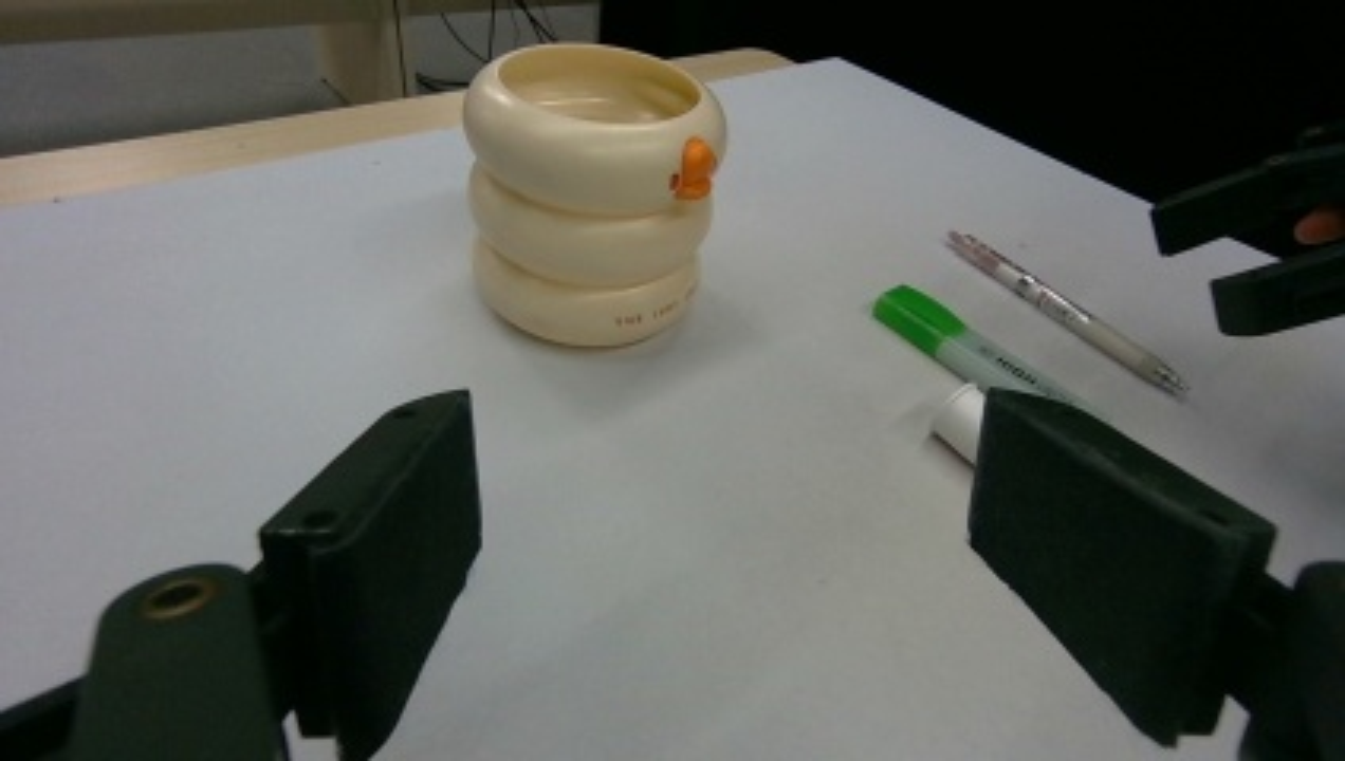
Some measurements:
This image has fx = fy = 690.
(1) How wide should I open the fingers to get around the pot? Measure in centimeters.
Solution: 9.4
